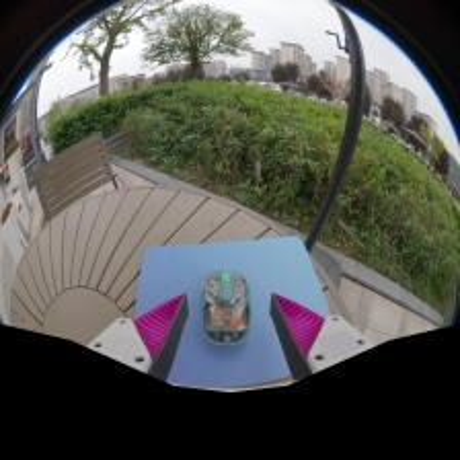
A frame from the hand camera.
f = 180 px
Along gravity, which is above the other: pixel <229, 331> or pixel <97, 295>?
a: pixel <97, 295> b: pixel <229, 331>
b
